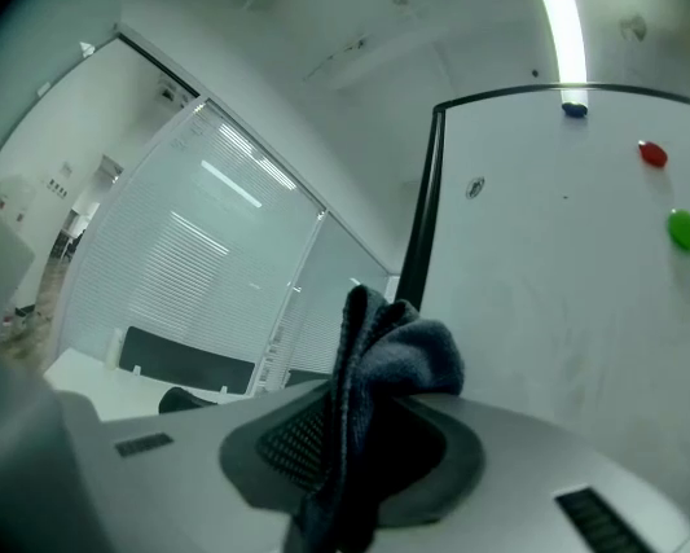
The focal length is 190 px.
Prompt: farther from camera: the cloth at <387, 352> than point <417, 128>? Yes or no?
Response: No.

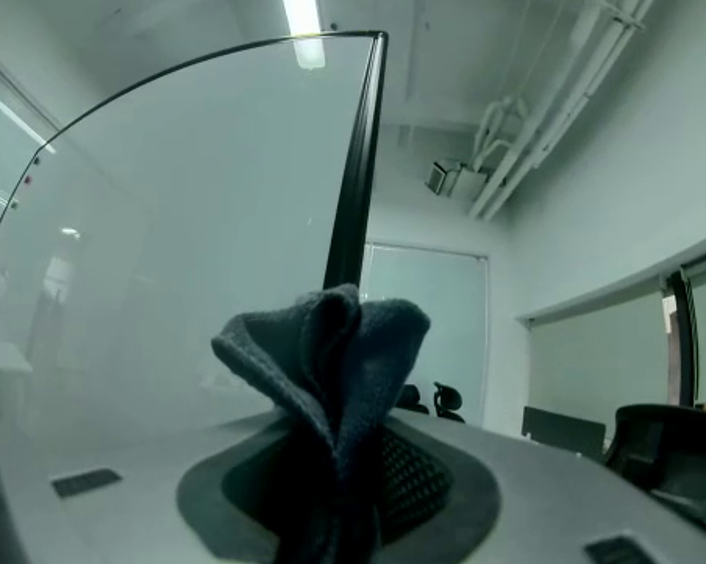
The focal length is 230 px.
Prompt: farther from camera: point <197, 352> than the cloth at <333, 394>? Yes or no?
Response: Yes.

